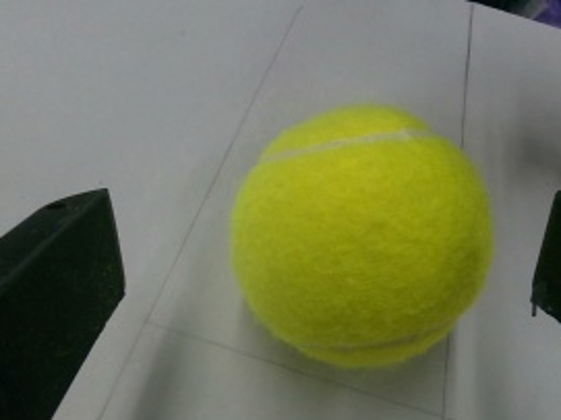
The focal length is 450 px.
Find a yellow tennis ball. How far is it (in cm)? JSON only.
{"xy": [363, 234], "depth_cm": 8.9}
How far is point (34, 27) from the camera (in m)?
0.192
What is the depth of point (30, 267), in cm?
6.4
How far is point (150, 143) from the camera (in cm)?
16.9
